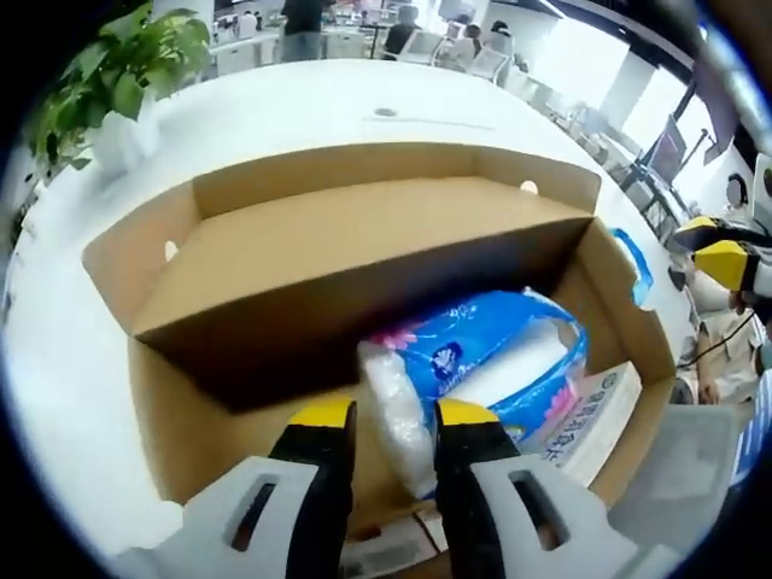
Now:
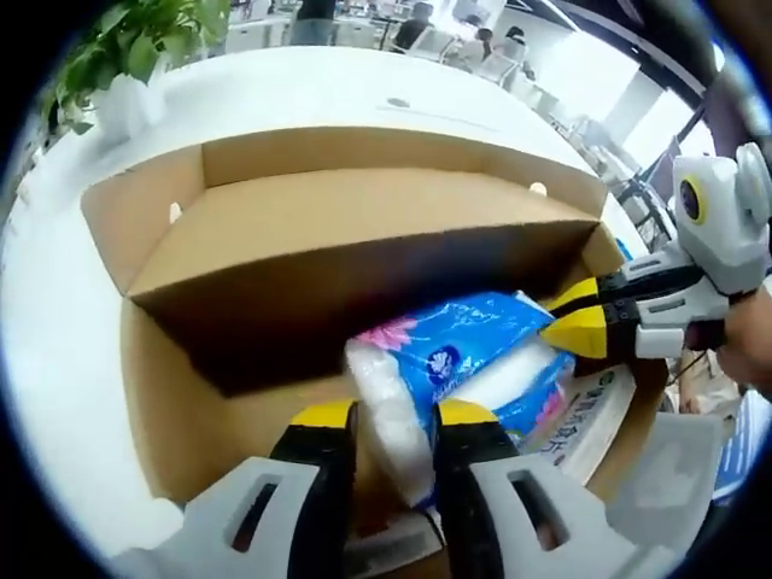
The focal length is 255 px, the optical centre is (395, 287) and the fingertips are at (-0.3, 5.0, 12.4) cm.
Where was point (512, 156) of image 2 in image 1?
[501, 156]
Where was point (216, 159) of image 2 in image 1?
[208, 192]
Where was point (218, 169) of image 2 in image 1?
[212, 201]
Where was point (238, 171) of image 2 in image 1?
[231, 201]
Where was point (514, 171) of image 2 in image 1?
[504, 172]
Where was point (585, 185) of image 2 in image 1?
[576, 180]
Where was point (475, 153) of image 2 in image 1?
[465, 158]
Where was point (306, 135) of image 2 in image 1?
[296, 159]
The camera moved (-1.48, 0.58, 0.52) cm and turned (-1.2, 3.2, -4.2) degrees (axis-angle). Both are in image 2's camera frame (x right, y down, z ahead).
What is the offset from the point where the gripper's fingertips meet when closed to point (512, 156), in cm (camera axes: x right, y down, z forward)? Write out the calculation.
Match in image 1: (501, 156)
Lens distortion: too large to triangulate
Estimated depth ~ 23.3 cm
Right of the camera ~ 12.8 cm
Down from the camera ~ -14.4 cm
Offset = (right, down, depth) - fingertips = (12.8, -14.4, 23.3) - (-0.3, 5.0, 12.4) = (13.1, -19.4, 10.9) cm
Between the fingers? no
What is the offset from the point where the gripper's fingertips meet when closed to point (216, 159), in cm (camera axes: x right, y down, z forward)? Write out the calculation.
Match in image 1: (208, 192)
Lens distortion: too large to triangulate
Estimated depth ~ 14.5 cm
Right of the camera ~ -14.1 cm
Down from the camera ~ -10.0 cm
Offset = (right, down, depth) - fingertips = (-14.1, -10.0, 14.5) - (-0.3, 5.0, 12.4) = (-13.8, -15.0, 2.1) cm
Between the fingers? no
